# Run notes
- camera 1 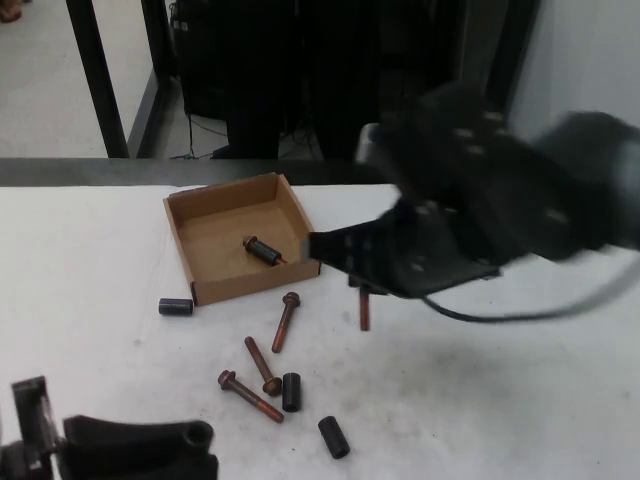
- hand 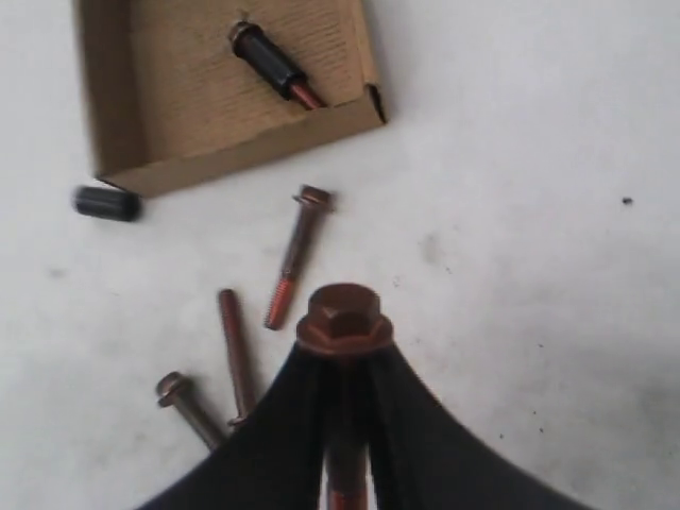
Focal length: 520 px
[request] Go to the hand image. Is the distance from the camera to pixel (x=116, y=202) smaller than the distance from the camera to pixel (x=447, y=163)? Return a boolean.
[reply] False
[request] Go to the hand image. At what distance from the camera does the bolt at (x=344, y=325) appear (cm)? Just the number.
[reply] 10.5
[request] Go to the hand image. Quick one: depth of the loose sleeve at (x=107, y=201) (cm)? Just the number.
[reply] 27.6
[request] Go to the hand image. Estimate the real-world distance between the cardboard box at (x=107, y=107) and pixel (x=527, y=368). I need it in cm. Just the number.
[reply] 23.8
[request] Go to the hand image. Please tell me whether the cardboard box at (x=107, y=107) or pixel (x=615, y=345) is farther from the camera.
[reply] cardboard box at (x=107, y=107)
